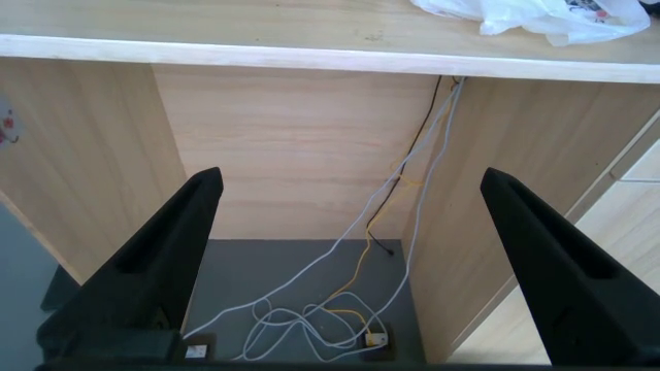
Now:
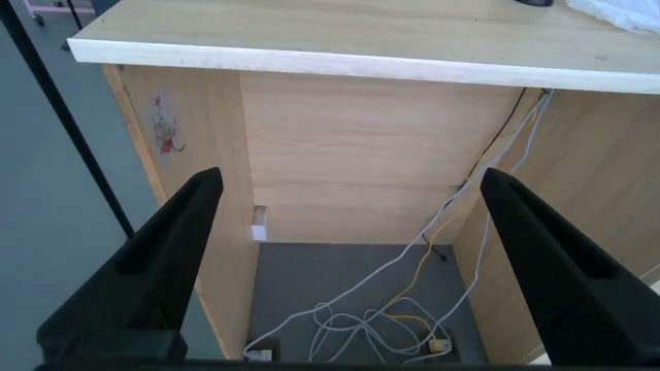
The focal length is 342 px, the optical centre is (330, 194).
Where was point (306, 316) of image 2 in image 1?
[243, 311]
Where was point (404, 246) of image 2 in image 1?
[352, 242]
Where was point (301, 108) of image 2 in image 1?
[219, 103]
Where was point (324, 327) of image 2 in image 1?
[261, 322]
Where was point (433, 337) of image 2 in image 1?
[368, 330]
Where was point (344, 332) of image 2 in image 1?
[281, 327]
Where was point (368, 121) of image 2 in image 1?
[289, 115]
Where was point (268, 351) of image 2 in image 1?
[203, 347]
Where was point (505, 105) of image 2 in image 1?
[425, 96]
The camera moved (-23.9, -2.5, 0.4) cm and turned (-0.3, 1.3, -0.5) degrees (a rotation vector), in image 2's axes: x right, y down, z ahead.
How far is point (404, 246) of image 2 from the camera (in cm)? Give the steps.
In image 1: (352, 242)
Lens distortion: small
Corrected for the turn = (352, 242) rotated by (0.3, -1.3, 0.5) degrees = (344, 240)
Shift in x = 344 − 404 = -60 px
Pixels from centre = 344 − 330 = 14 px
Depth = (focal length × move right − pixels from centre × move ahead) / shift = (342 × (-23.9) − 14 × 0.4) / (-60) = (-8173.8 − 5.6) / (-60) = -8179.4 / (-60) = 136.3 cm
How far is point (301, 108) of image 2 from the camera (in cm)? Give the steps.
In image 1: (219, 103)
Lens distortion: small
Corrected for the turn = (219, 103) rotated by (0.3, -1.3, 0.5) degrees = (211, 99)
Shift in x = 211 − 301 = -90 px
Pixels from centre = 211 − 330 = -119 px
Depth = (focal length × move right − pixels from centre × move ahead) / shift = (342 × (-23.9) − (-119) × 0.4) / (-90) = (-8173.8 − (-47.6)) / (-90) = -8126.2 / (-90) = 90.3 cm
